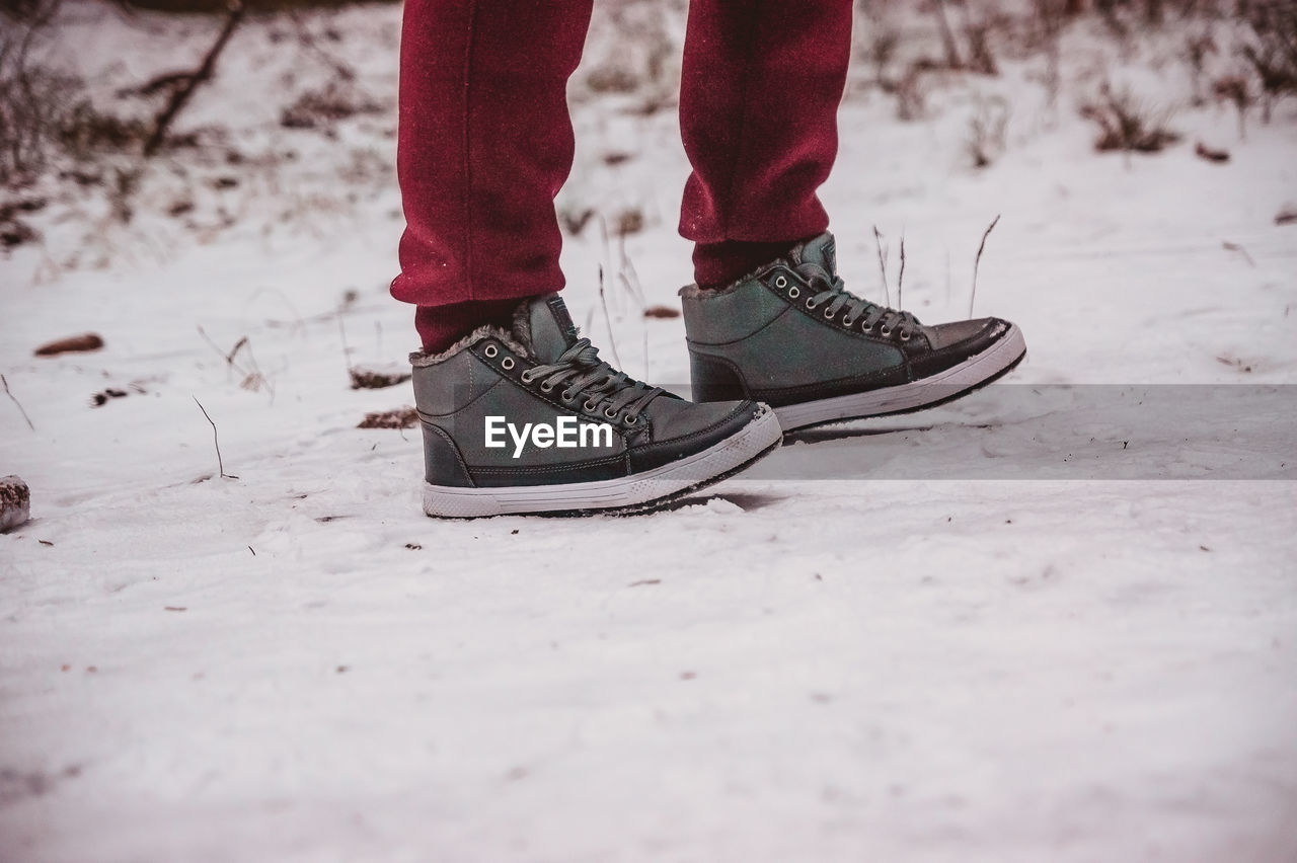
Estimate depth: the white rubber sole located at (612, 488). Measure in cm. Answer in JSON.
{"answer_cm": 99.6}

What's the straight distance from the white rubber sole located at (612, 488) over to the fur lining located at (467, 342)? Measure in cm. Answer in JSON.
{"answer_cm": 15.9}

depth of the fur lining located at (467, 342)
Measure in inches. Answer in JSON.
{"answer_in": 39.1}

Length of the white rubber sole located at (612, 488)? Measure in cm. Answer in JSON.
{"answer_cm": 28.1}

